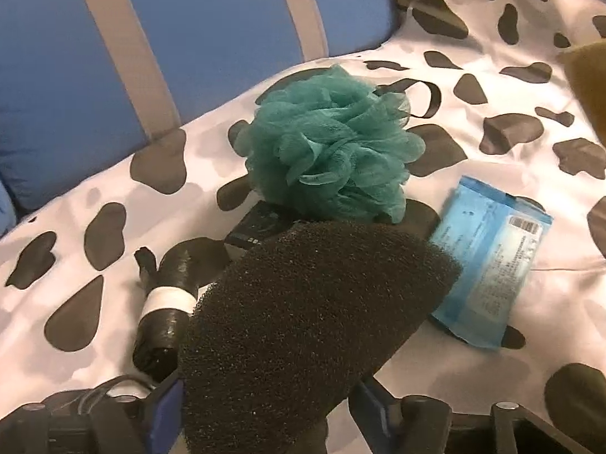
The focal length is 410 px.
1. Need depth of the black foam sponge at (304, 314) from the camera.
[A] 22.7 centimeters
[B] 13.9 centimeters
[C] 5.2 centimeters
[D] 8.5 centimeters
[B]
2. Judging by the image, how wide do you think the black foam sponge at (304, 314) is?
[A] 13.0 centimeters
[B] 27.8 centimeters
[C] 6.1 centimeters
[C]
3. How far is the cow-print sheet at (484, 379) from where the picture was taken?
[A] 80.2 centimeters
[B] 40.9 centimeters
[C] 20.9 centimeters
[C]
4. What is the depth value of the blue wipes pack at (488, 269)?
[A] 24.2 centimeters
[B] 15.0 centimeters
[A]
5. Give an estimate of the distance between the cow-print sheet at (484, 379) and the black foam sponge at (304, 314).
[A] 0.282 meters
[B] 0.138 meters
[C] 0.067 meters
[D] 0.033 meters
[B]
